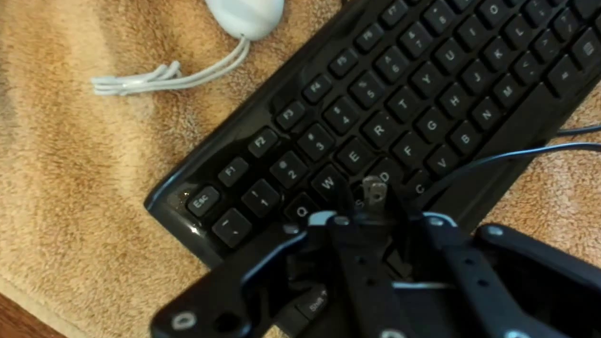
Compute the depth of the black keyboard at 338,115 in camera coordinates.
Measured from the camera, the black keyboard at 338,115 is 170 mm away.

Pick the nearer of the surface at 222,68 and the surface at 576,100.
Comparing the surface at 222,68 with the surface at 576,100, the nearer to the camera is the surface at 222,68.

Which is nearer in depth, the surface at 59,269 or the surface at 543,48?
Comparing the surface at 59,269 and the surface at 543,48, the smaller distance from the camera belongs to the surface at 59,269.

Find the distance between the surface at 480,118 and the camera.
From the lens, the surface at 480,118 is about 188 mm away.

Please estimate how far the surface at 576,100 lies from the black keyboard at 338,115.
The distance from the surface at 576,100 to the black keyboard at 338,115 is 150 mm.

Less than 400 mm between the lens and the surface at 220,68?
Yes

